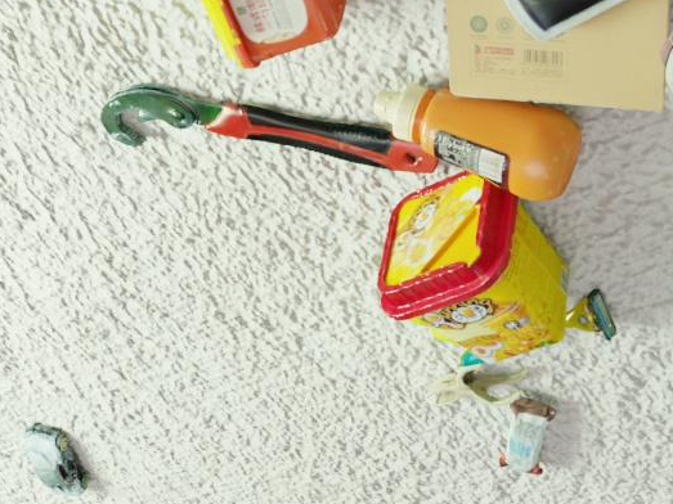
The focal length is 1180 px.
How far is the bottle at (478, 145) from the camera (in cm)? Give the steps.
Edges: (375, 94), (566, 186)
Physical size parallel to the image plane ≈ 15.0 cm
Size in pixels = √((566 - 375)² + (186 - 94)²) = 212 px
Distance = focal length · physical size / size in pixels = 1180 · 15.0 / 212 = 83.5 cm
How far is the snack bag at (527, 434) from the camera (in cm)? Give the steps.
Edges: (535, 398), (516, 472)
Physical size parallel to the image plane ≈ 6.9 cm
Size in pixels = √((535 - 516)² + (472 - 398)²) = 76 px
Distance = focal length · physical size / size in pixels = 1180 · 6.9 / 76 = 107.1 cm
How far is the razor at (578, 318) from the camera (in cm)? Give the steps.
Edges: (459, 366), (605, 296)
Physical size parallel to the image plane ≈ 13.2 cm
Size in pixels = √((605 - 459)² + (366 - 296)²) = 162 px
Distance = focal length · physical size / size in pixels = 1180 · 13.2 / 162 = 96.1 cm
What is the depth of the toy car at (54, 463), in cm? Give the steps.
Edges: (36, 423), (73, 494)
Physical size parallel to the image plane ≈ 8.6 cm
Size in pixels = √((73 - 36)² + (494 - 423)²) = 80 px
Distance = focal length · physical size / size in pixels = 1180 · 8.6 / 80 = 126.8 cm
